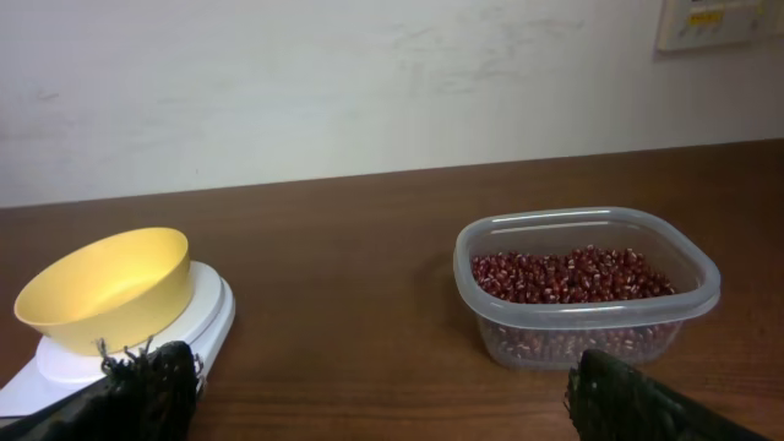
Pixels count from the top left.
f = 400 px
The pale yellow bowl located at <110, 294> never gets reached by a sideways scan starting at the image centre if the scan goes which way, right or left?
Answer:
right
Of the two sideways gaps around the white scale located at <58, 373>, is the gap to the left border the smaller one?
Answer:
yes
